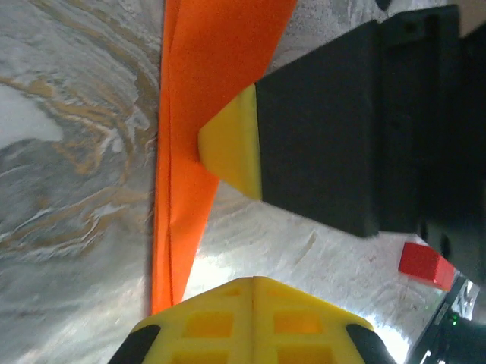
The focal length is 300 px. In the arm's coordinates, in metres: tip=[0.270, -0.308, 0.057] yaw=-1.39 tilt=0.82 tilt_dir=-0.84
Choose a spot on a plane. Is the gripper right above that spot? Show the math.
Plane: pixel (186, 167)
Going straight down, the gripper lands at: (189, 265)
Gap right in the image ≈ -0.002 m
Gap up in the image ≈ 0.040 m
Image right, in the arm's axes = (cos(yaw), sin(yaw)) = (cos(-1.39), sin(-1.39)) = (0.180, -0.984)
Image up, in the arm's axes = (-sin(yaw), cos(yaw)) = (0.984, 0.180)
Move = gap right × image right + gap up × image up = -0.002 × (0.180, -0.984) + 0.040 × (0.984, 0.180) = (0.039, 0.009) m
New position = tip + move = (0.270, -0.308) + (0.039, 0.009) = (0.309, -0.299) m
Length of the move = √(0.039² + 0.009²) = 0.040 m
Lined up (within 0.02 m)? 0.040 ≥ 0.02, so no
